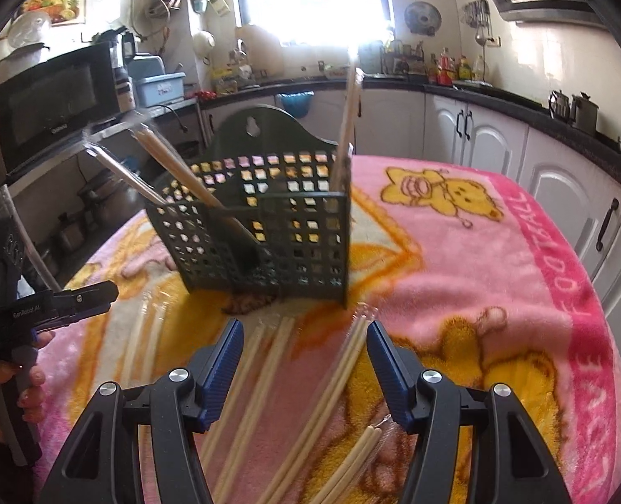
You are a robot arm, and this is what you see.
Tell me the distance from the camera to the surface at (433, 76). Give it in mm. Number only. 1285
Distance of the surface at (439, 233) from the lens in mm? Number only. 292
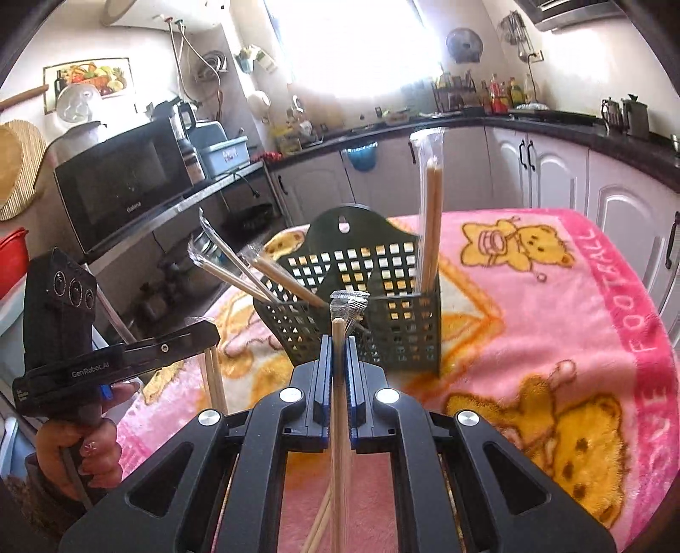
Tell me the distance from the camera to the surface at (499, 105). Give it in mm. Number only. 1096
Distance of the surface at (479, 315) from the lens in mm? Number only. 283
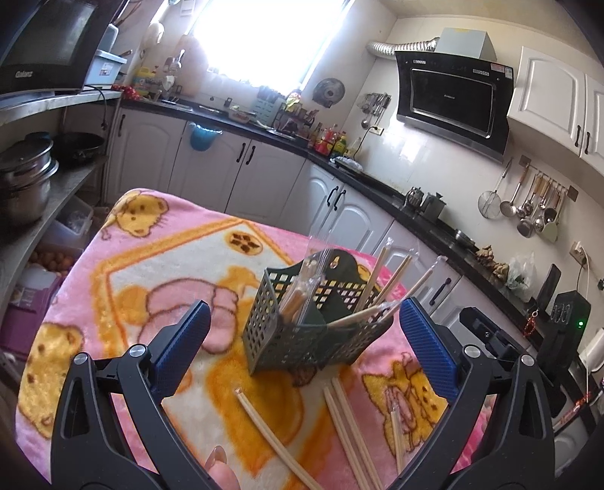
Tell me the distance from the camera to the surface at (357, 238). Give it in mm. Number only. 1118
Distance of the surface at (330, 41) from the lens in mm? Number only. 1510
